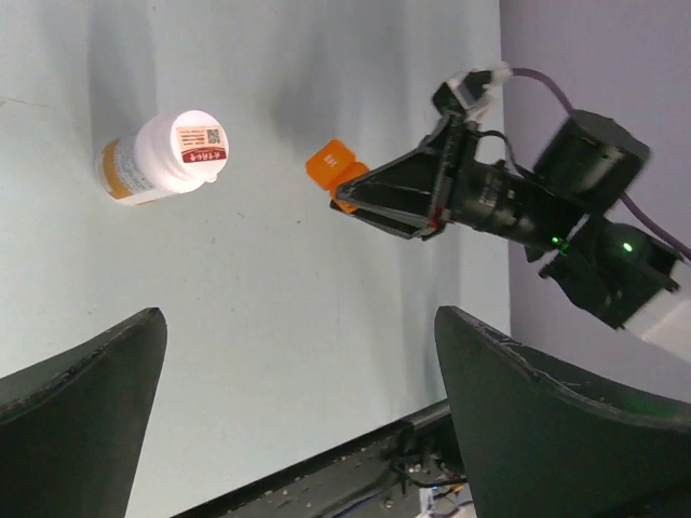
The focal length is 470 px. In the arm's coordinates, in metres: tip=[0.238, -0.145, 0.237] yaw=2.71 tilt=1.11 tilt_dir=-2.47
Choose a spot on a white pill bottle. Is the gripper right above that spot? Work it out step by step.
White pill bottle: at (157, 164)
Spot straight below the gripper: (77, 301)
Offset right in the picture ≈ 0.017 m
Offset up in the picture ≈ 0.082 m
Picture right, in the arm's axes = (cos(yaw), sin(yaw)) = (cos(2.71), sin(2.71)) = (-0.908, 0.418)
Picture up, in the arm's axes = (-sin(yaw), cos(yaw)) = (-0.418, -0.908)
Move = offset right * picture right + offset up * picture up = 0.017 * (-0.908, 0.418) + 0.082 * (-0.418, -0.908) = (-0.050, -0.067) m
New position = tip + move = (0.238, -0.145) + (-0.050, -0.067) = (0.188, -0.212) m
Distance to move = sqrt((-0.050)^2 + (-0.067)^2) = 0.084 m
Lined up (within 0.02 m)? 0.084 >= 0.02, so no
